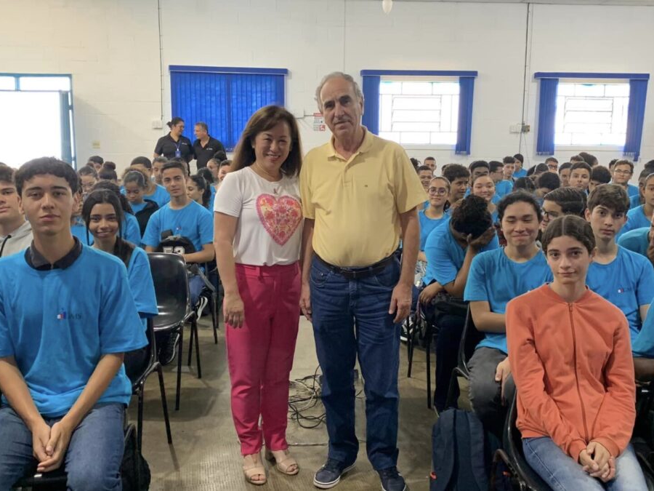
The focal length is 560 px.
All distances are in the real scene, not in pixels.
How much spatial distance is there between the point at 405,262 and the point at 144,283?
3.59ft

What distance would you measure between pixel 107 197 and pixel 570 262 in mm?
1997

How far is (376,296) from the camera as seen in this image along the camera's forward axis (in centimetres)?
204

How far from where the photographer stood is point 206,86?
28.6 ft

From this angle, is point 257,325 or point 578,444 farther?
point 257,325

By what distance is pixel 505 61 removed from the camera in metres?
8.96

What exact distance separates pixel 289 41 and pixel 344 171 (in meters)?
7.36

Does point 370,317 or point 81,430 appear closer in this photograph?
point 81,430

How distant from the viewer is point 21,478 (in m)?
1.56

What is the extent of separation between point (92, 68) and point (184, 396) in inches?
280

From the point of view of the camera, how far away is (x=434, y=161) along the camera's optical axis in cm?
849

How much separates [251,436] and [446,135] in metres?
7.64

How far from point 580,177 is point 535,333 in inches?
141

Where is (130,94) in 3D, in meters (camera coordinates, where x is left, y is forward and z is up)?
(3.02, 8.73, 2.31)

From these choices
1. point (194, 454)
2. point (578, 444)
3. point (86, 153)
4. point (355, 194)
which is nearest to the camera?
point (578, 444)

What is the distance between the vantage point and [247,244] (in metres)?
2.15

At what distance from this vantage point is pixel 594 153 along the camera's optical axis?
9.19 m

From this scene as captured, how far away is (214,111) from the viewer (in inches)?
347

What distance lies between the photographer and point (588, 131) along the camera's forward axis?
9164 mm

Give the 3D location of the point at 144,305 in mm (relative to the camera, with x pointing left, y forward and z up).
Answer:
(734, 2289, -244)

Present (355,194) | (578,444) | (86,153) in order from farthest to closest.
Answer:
1. (86,153)
2. (355,194)
3. (578,444)

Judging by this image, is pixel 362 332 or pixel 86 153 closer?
pixel 362 332

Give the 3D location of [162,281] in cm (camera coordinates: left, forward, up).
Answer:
(87, 300, -19)
